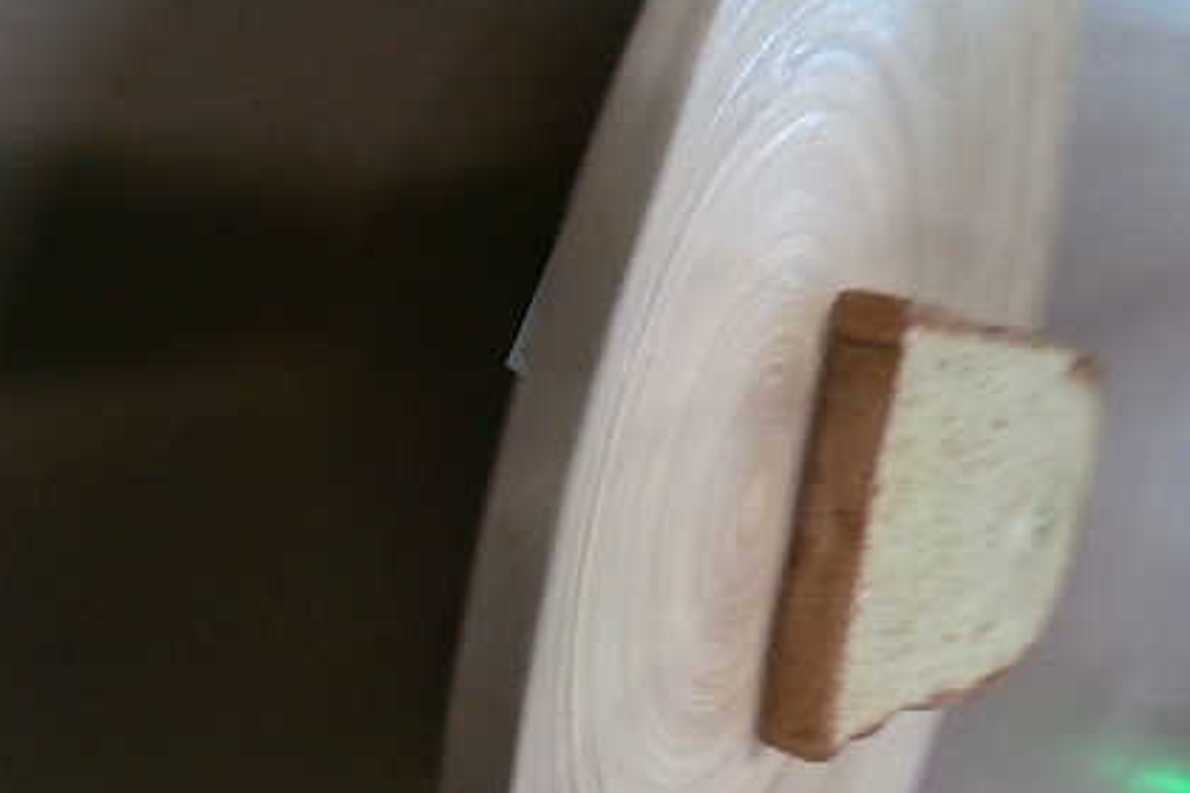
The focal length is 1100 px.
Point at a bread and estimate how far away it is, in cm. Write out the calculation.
Pixel: (947, 465)
Edges: (902, 709), (976, 322)
Span in pixels = √((976 - 902)² + (709 - 322)²) = 394 px
Real span ≈ 9.3 cm
Depth = focal length · real span / span in pixels = 1100 · 9.3 / 394 = 26.0 cm
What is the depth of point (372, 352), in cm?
19.2
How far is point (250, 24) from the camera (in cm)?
16.3
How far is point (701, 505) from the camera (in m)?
0.211
